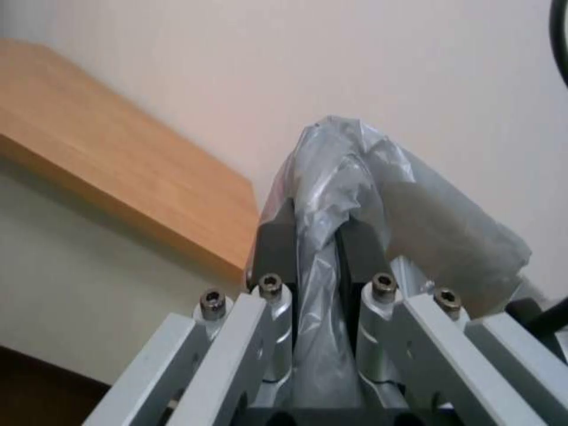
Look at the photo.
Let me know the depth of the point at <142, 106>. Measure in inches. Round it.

21

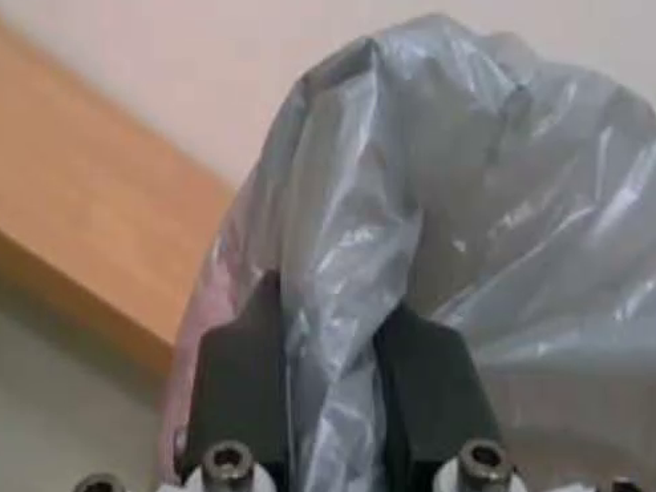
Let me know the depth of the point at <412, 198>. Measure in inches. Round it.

6

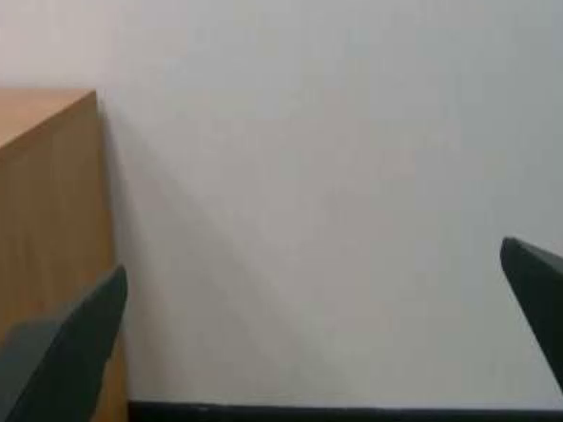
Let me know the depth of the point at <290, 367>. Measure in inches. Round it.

29

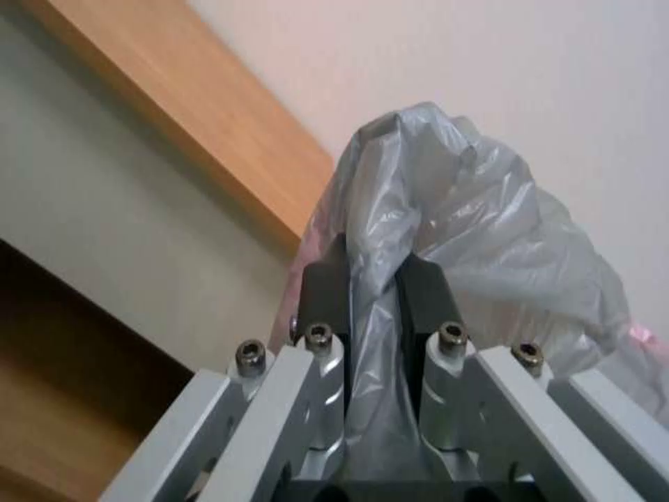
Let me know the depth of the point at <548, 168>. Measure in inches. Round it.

25

